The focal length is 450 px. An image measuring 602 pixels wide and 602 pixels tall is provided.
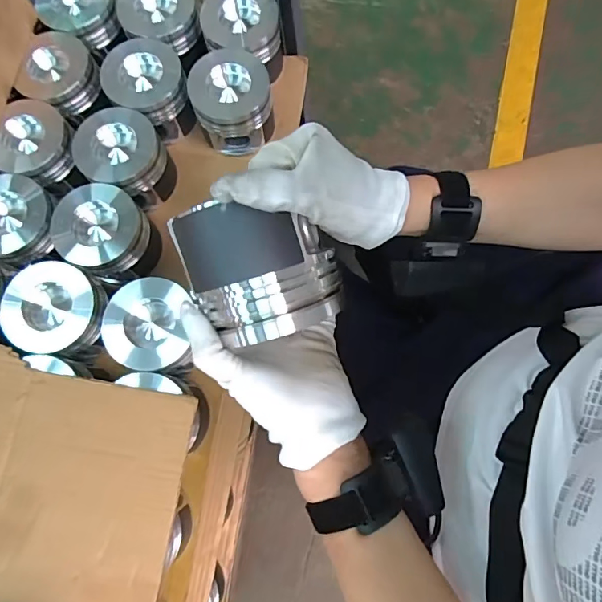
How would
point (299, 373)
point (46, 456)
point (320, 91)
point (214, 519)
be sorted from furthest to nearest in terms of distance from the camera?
point (320, 91)
point (214, 519)
point (46, 456)
point (299, 373)

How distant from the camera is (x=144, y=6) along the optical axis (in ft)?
2.14

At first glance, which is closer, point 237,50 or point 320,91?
point 237,50

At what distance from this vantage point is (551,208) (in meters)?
0.33

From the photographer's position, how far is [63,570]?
1.567 ft

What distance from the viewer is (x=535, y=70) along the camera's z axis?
3.801 ft

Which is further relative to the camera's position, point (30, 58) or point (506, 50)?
point (506, 50)

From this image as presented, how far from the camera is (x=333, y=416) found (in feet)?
1.02

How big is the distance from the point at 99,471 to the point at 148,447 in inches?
2.37

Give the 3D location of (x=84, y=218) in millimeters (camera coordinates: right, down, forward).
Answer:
(-276, -105, 575)

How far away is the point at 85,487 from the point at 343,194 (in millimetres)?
433

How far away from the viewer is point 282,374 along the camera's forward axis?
0.32m

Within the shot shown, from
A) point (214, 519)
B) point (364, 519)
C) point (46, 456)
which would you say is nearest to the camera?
point (364, 519)

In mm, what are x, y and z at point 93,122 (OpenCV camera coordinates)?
(-271, -234, 590)

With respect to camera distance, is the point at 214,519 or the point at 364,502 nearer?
the point at 364,502

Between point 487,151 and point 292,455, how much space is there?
1049mm

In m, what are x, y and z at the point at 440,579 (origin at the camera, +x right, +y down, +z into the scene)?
(0.092, 0.185, 0.299)

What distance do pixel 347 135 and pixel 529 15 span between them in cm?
57.5

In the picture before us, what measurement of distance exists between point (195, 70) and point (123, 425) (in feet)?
1.55

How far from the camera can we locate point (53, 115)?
62.2 cm

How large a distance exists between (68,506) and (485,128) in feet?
3.79

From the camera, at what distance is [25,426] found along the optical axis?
51.4cm

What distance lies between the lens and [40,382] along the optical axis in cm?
52.1
